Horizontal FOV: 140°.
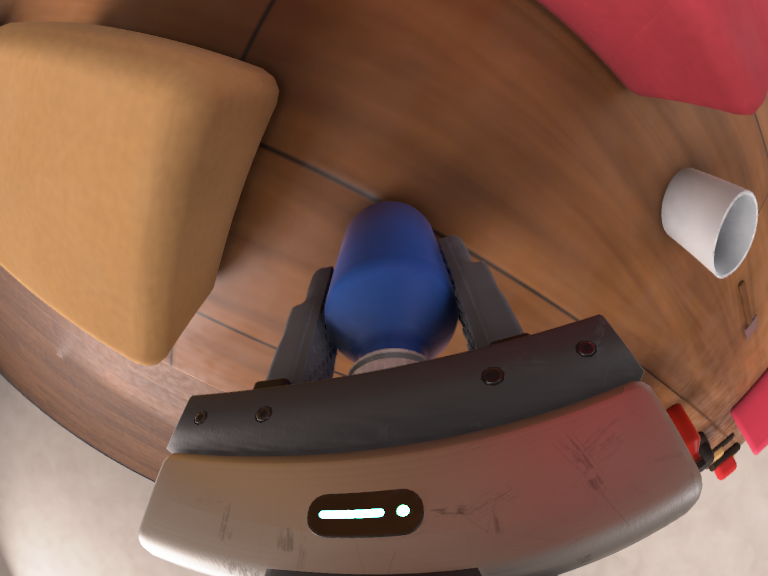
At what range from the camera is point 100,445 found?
7.816 feet

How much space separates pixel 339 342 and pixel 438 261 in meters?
0.049

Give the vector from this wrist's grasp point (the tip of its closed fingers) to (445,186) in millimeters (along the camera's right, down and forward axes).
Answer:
(32, -48, 16)

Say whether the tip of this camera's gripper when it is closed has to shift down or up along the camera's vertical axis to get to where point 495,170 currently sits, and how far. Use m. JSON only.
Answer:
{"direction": "up", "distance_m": 0.057}

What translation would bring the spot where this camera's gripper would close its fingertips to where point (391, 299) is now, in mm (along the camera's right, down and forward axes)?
(0, 13, -52)

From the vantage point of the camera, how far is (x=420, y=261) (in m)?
0.109

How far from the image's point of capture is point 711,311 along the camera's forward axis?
8.85 inches

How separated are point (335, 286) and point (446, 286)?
0.129 feet

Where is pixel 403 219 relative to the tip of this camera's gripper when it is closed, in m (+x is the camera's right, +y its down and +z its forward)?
(0.006, -0.022, -0.010)

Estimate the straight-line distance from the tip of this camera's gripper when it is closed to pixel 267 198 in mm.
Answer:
85

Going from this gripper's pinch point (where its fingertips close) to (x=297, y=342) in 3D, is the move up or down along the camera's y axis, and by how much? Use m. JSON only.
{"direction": "down", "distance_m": 0.028}

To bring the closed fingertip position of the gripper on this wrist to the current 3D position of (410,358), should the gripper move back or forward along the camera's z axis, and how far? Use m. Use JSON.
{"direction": "back", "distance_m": 0.066}

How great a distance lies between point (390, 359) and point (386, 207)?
94 mm

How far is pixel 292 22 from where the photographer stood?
0.382ft

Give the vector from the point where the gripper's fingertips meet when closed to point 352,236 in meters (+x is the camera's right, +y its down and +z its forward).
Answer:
(-0.017, -0.014, -0.013)

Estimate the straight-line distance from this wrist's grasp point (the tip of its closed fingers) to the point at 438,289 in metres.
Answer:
0.050

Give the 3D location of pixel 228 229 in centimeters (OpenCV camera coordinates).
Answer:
(-8.9, -3.3, 16.3)

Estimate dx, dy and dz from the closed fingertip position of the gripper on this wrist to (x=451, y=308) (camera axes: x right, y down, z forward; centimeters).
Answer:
(2.1, 1.6, -4.2)

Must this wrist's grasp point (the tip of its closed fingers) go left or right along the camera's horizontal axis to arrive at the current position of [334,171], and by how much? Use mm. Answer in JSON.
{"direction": "left", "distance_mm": 30}

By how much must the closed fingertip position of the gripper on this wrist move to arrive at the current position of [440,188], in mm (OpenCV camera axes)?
(29, -47, 16)
